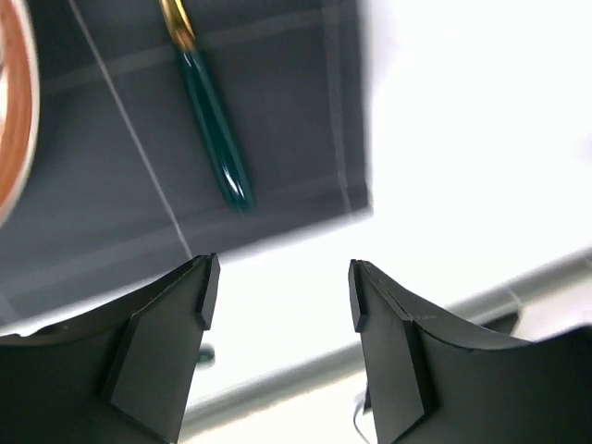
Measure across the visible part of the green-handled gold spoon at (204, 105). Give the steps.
Actual size ≈ 1.3 cm
Edge pixels: (193, 109), (219, 100)
Size in pixels = √((219 − 193)² + (109 − 100)²) = 28 px
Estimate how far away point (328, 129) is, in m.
0.197
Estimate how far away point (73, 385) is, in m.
0.060
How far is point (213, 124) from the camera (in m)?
0.172
